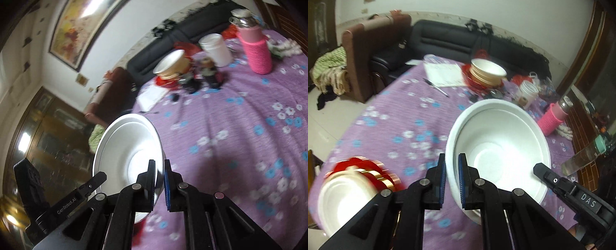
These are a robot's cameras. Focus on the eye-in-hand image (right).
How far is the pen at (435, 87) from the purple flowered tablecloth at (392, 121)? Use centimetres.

Somewhere around 21 cm.

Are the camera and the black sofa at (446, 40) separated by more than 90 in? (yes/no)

no

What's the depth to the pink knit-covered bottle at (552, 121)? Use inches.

Close to 16 in.

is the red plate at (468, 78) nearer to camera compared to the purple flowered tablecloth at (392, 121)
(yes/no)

no

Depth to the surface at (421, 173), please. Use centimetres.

Its depth is about 26 cm.

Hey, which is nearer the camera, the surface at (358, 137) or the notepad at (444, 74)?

The surface at (358, 137) is nearer.

